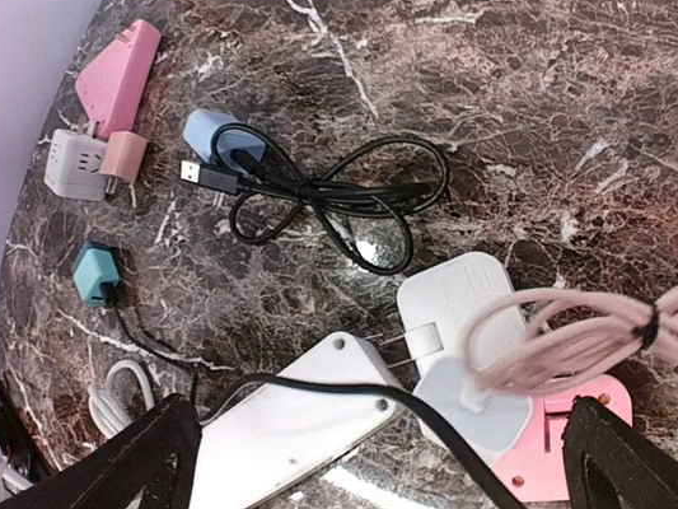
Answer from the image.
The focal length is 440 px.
(1) If depth keying removed only the more distant of the white power strip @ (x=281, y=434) and the white plug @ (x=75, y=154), would the white plug disappear from the picture?
Solution: Yes.
(2) If the picture were mirrored horizontally, on which side of the white plug would the white power strip show up, left or right?
Solution: Left.
(3) If this photo were flipped left-to-right, would the white power strip be to the left or right of the white plug?
Solution: Left.
